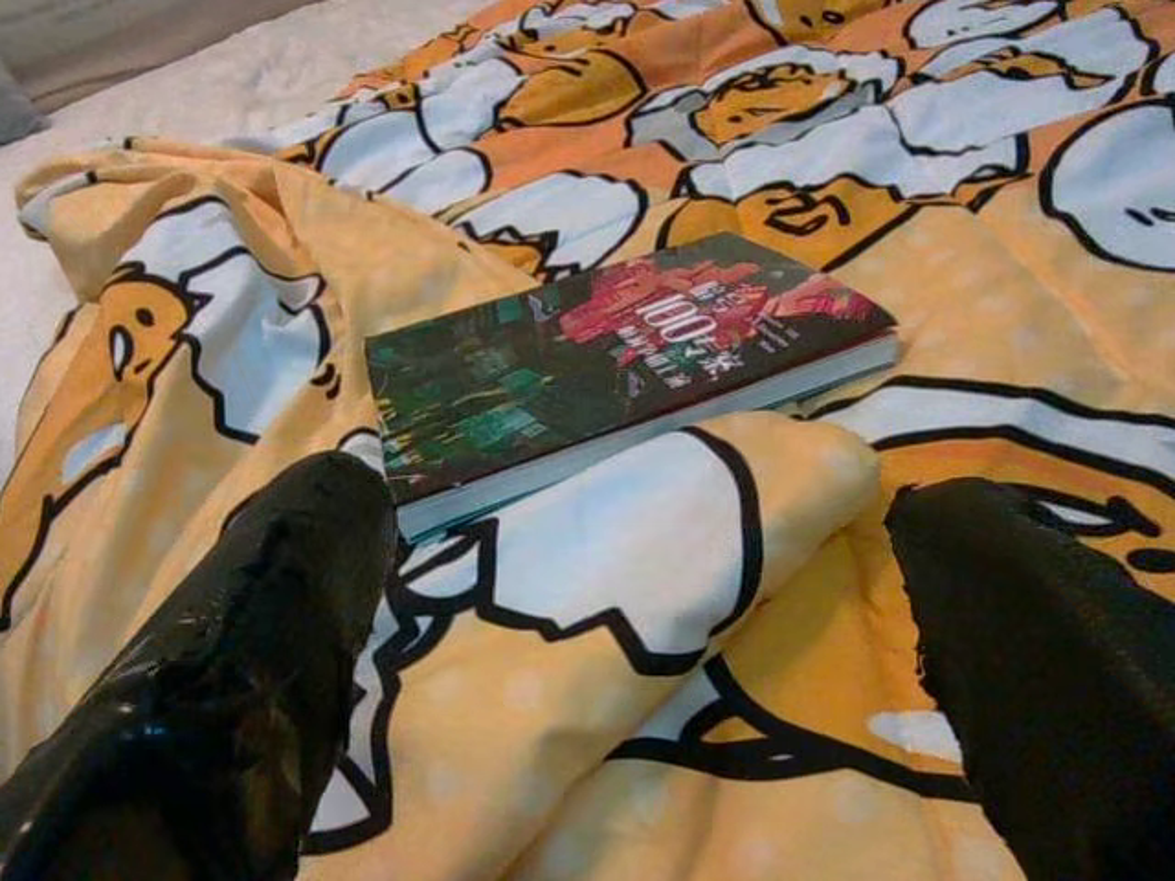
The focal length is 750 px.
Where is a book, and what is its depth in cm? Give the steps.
Location: (614, 358)
Edge pixels: (385, 441), (845, 288)
Apparent span = √((845 - 385)² + (441 - 288)²) = 485 px
Real span ≈ 19.6 cm
Depth = focal length × real span / apparent span = 750 × 19.6 / 485 = 30.3 cm
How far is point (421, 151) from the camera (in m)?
0.58
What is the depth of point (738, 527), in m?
0.21
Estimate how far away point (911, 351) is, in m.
0.28
